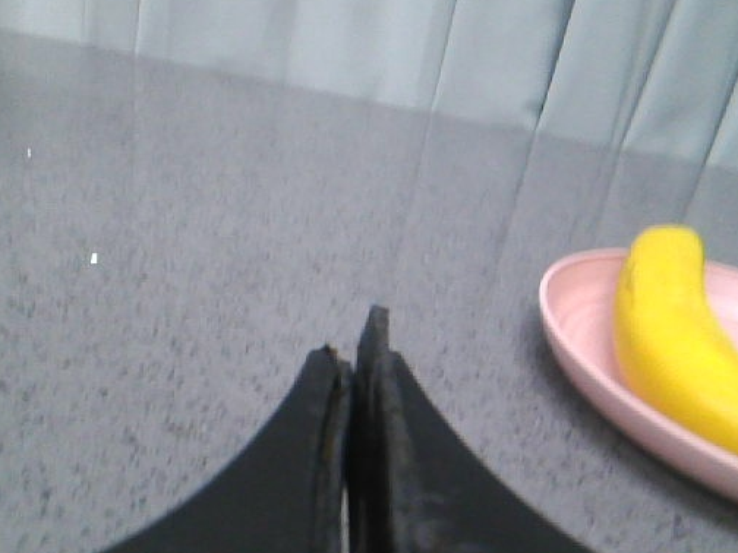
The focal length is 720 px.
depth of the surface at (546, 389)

30.8 cm

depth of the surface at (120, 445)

23.0 cm

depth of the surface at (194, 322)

30.3 cm

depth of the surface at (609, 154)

74.2 cm

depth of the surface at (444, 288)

37.7 cm

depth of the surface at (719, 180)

72.4 cm

